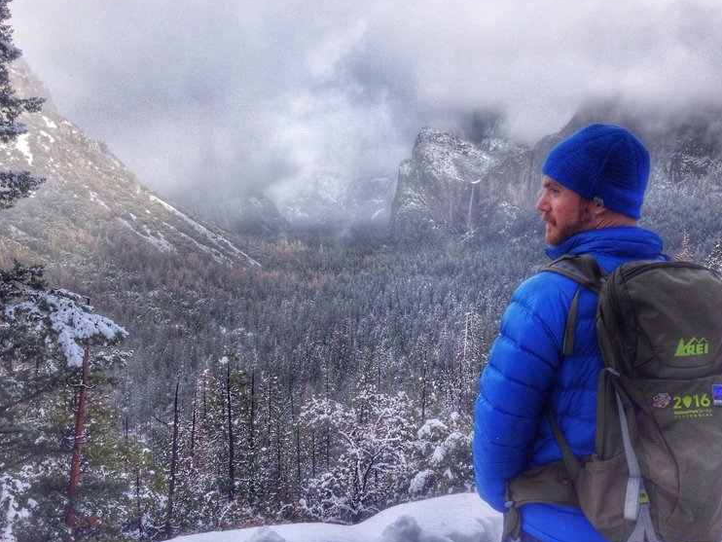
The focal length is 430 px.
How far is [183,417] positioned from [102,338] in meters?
58.7

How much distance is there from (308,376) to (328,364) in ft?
13.9

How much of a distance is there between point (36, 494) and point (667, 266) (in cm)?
1186

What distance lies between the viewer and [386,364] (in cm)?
6970

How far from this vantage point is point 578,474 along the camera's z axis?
1.76m

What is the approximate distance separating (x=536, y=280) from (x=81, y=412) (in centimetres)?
1134

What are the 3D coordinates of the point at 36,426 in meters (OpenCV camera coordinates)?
(-6.07, 2.91, 8.20)

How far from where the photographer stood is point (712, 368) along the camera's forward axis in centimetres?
162

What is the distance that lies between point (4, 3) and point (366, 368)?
34.3 meters

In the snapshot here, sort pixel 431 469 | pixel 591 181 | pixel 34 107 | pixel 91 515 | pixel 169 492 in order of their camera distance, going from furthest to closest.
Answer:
pixel 169 492 > pixel 431 469 > pixel 91 515 > pixel 34 107 > pixel 591 181

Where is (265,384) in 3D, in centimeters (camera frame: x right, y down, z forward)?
(-739, 879, 3337)

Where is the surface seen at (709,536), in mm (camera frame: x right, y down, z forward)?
(1301, 990, 1580)

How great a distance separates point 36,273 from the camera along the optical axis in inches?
246

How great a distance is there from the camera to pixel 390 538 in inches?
153

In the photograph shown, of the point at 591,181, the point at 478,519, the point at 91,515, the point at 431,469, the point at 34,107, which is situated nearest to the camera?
the point at 591,181

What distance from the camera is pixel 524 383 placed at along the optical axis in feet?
5.89

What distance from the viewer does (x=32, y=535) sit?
8796 millimetres

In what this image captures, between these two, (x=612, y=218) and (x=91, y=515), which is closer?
(x=612, y=218)

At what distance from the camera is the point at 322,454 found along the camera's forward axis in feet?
129

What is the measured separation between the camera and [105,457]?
1045 centimetres

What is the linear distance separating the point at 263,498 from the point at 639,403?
22209mm

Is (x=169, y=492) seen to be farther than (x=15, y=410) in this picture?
Yes

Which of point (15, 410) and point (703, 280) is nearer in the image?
point (703, 280)
